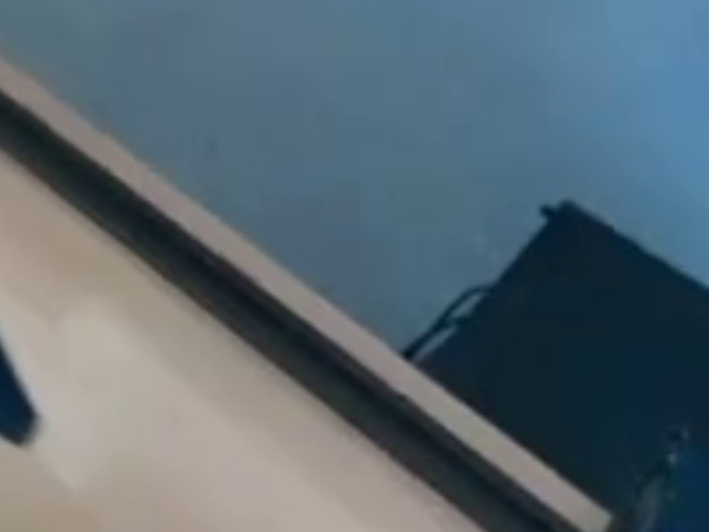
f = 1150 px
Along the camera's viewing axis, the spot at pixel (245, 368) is 20.1 inches out.
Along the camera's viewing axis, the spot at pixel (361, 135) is 59.1 inches out.
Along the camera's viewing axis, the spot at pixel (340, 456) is 19.2 inches out.
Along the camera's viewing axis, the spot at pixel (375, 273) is 55.5 inches out.
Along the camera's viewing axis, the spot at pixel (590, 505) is 18.2 inches out.
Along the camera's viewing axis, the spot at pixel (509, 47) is 60.8 inches out.
